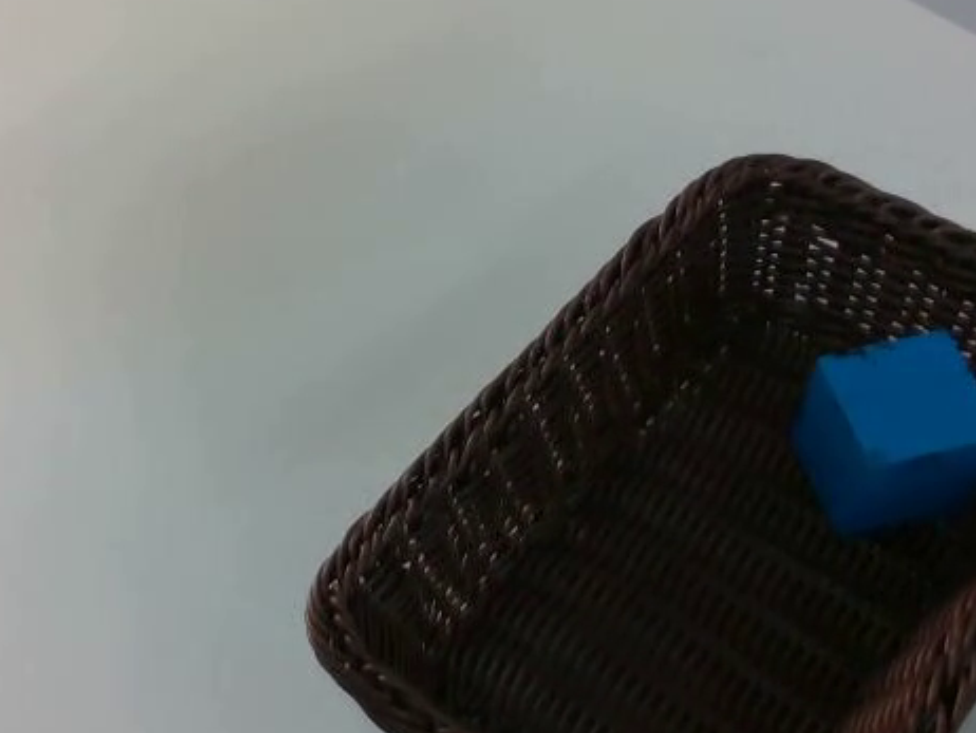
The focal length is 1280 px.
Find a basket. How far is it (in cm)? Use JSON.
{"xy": [453, 497], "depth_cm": 46.1}
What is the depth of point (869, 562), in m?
0.488
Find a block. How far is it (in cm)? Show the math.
Position in the image: (896, 429)
Opposite edges: (878, 344), (921, 519)
Apparent size = √((921 - 878)² + (519 - 344)²) = 180 px
Actual size ≈ 6.8 cm
Depth = focal length · actual size / apparent size = 1280 · 6.8 / 180 = 48.4 cm
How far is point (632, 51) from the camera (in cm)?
68.1
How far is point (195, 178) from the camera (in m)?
0.650
